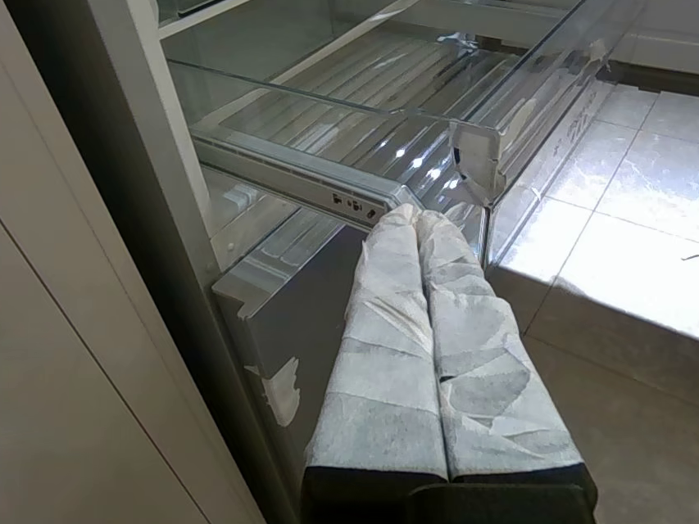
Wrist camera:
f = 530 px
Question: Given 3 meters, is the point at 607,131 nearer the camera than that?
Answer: Yes

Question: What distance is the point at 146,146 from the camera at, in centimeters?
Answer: 38.5

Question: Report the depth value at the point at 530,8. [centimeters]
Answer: 65.8

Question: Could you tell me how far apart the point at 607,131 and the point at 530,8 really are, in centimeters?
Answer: 159.2

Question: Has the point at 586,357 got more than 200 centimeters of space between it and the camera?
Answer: No

